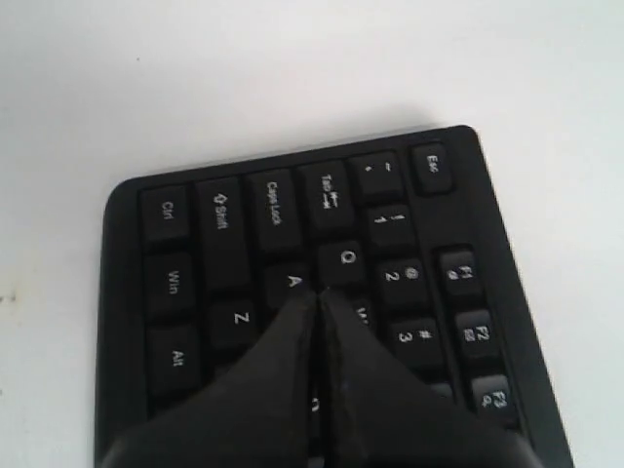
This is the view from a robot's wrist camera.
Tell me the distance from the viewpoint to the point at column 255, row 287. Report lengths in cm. 15.9
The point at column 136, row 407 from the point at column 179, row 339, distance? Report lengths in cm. 2.4
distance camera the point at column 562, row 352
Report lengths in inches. 6.6
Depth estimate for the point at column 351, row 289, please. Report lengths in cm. 15.7
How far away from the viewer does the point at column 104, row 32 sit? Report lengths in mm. 211
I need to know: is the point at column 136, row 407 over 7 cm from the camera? yes
